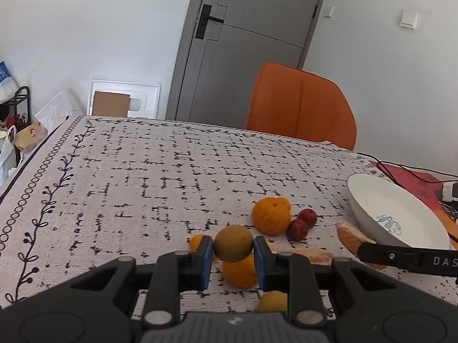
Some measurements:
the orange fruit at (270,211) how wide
~4.1 centimetres.
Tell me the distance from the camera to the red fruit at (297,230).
~27.4 centimetres.
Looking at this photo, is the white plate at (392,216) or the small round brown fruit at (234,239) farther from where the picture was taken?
The white plate.
